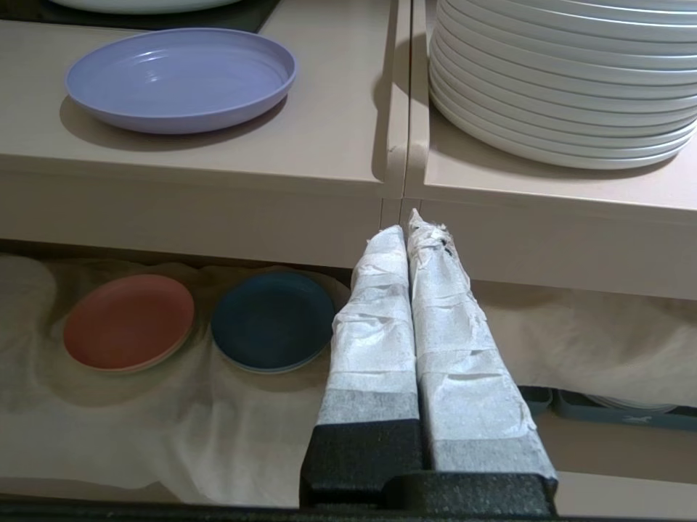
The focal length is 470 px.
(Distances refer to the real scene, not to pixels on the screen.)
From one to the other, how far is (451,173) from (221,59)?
27.4cm

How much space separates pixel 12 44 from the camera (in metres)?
0.49

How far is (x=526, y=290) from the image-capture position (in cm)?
56.9

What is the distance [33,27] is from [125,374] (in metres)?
0.45

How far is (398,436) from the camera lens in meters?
0.07

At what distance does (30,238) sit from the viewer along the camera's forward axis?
0.43 m

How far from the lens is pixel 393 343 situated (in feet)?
0.31

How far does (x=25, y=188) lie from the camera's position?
1.257ft

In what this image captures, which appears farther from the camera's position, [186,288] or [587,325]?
[186,288]

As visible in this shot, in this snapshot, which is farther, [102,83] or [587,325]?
[587,325]

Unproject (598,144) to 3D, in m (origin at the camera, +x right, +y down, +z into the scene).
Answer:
(0.184, -0.086, 0.336)

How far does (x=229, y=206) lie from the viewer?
0.37 metres

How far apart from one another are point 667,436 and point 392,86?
28.08 inches

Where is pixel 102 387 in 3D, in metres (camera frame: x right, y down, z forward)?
(-0.349, 0.181, 0.678)

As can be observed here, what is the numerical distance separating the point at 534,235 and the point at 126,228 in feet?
1.10

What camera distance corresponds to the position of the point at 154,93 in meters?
0.42

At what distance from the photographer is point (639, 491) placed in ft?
2.22

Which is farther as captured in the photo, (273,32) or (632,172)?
(273,32)

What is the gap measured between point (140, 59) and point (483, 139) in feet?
1.12

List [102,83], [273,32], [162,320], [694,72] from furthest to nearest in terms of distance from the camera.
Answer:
[162,320]
[273,32]
[102,83]
[694,72]

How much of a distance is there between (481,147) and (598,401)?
52.2cm

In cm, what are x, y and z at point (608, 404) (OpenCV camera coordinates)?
(40.2, 22.2, 70.1)

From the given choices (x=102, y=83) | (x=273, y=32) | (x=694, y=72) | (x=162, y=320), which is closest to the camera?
(x=694, y=72)
